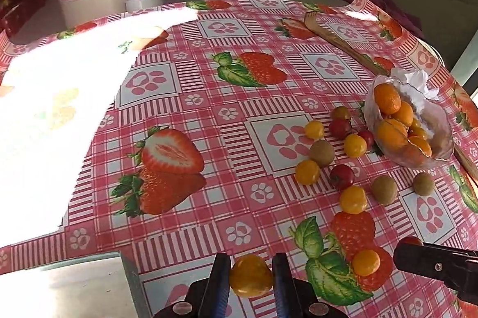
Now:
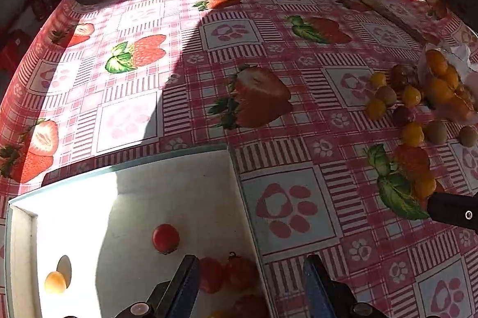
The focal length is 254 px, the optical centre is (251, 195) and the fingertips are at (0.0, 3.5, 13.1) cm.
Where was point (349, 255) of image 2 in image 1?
out of view
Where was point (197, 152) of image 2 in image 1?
[89, 261]
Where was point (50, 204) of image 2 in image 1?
out of view
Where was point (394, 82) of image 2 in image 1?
[335, 130]
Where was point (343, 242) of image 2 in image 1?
out of view
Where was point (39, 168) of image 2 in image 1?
out of view
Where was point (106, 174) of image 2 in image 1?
[14, 278]
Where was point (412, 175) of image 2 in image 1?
[350, 251]
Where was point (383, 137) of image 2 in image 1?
[316, 206]
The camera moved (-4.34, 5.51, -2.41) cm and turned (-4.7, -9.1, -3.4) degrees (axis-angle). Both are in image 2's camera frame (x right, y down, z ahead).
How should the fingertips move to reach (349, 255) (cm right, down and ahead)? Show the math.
In image 1: out of view, so can't triangulate
Estimated depth ≈ 18.0 cm
Right of the camera ≈ 7.4 cm
Down from the camera ≈ 4.6 cm
From the fingertips = (right, down, depth) - fingertips = (7.4, 4.6, 18.0) - (0.0, 3.5, 13.1) = (7.4, 1.1, 4.9) cm
Is that point where the fingertips would close? no
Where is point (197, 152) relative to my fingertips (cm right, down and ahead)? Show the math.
In image 1: (89, 261)
Lens distortion: too large to triangulate
Estimated depth ≈ 17.5 cm
Right of the camera = (x - centre x) * depth / focal length = (197 - 251) * 17.5 / 254 = -3.7 cm
Down from the camera = (y - centre y) * depth / focal length = (152 - 195) * 17.5 / 254 = -3.0 cm
From the fingertips = (right, down, depth) - fingertips = (-3.7, -3.0, 17.5) - (0.0, 3.5, 13.1) = (-3.7, -6.5, 4.4) cm
Is that point where the fingertips would close? no
